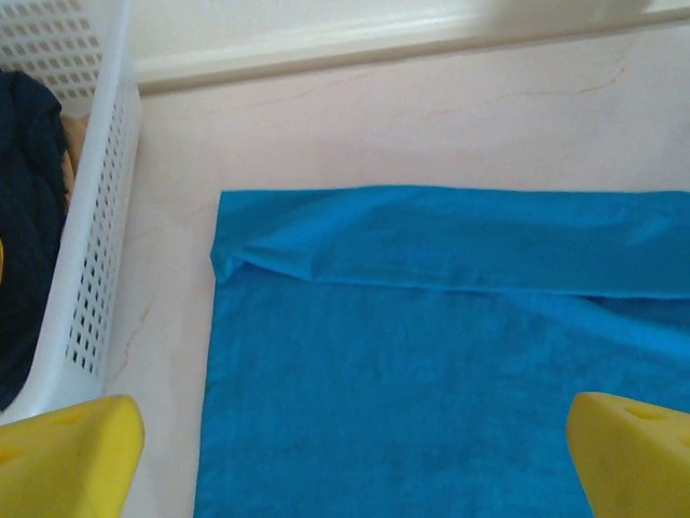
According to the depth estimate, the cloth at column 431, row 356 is 28 centimetres from the camera.
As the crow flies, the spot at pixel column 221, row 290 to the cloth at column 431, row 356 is 16 centimetres.
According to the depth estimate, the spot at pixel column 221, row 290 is 31 centimetres from the camera.
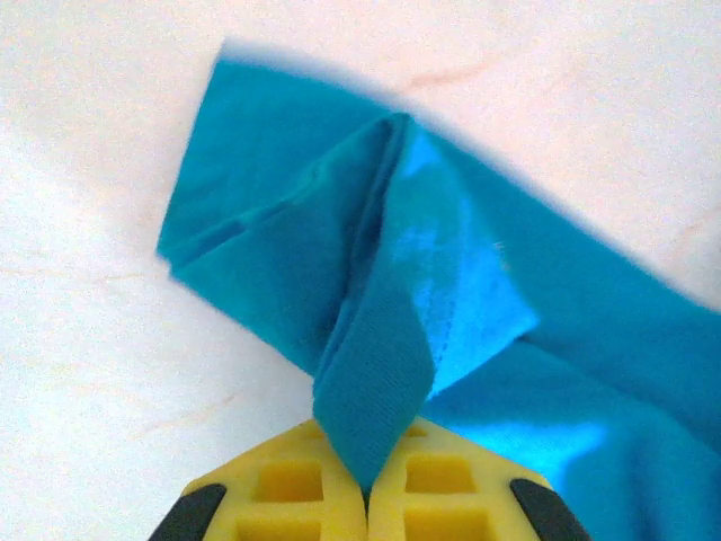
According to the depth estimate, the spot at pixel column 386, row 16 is 16 centimetres from the camera.
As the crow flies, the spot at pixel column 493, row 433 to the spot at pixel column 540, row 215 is 8 centimetres.
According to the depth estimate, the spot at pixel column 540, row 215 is 16 centimetres from the camera.
